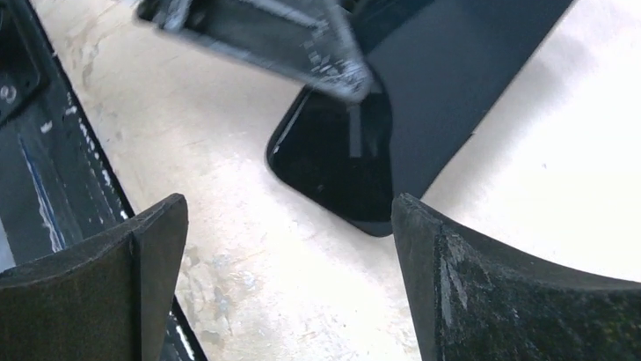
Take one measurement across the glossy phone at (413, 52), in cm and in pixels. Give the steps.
True size ≈ 7.3 cm
Edge pixels: (354, 7), (488, 109)
Size in the image = √((488 - 354)² + (109 - 7)²) = 168 px
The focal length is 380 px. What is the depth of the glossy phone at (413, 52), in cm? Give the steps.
Distance = focal length × true size / size in the image = 380 × 7.3 / 168 = 16.5 cm
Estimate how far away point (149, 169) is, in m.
0.282
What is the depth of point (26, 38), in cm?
34.7
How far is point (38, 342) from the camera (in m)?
0.063
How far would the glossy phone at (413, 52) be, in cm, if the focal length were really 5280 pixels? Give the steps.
Distance = focal length × true size / size in the image = 5280 × 7.3 / 168 = 229.4 cm
